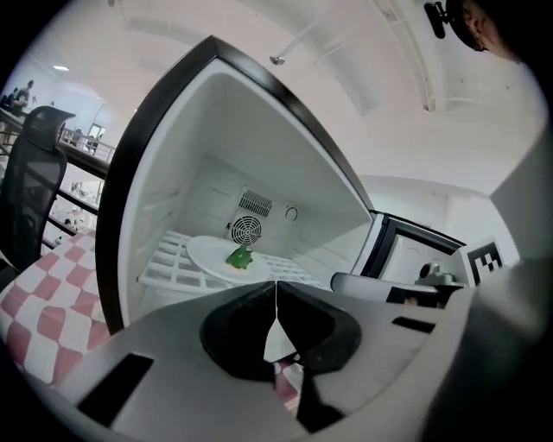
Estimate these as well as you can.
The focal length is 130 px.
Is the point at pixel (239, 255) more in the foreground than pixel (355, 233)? Yes.
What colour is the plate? White
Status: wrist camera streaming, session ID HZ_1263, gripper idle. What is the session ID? HZ_1263
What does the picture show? A gripper's fisheye view looks into a small open fridge with a plate holding a green item on its rack, while a checkered cloth and a chair are visible to the left.
